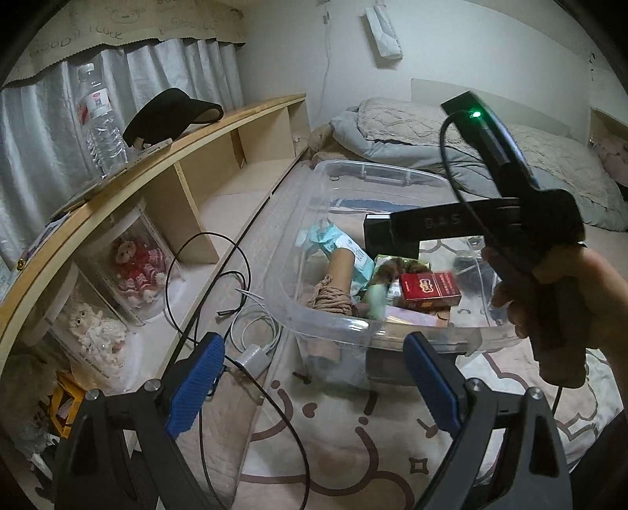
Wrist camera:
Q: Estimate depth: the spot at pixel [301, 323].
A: Roughly 6.8 inches
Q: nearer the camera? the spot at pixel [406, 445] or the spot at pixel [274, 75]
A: The spot at pixel [406, 445]
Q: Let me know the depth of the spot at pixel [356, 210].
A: Roughly 24.8 inches
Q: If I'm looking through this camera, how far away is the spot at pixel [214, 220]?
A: Roughly 26.7 inches
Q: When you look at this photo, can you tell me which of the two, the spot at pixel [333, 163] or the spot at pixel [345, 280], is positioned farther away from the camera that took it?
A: The spot at pixel [333, 163]
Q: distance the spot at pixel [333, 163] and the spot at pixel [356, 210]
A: Roughly 8.8 inches
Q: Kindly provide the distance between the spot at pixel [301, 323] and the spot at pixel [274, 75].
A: Roughly 53.5 inches
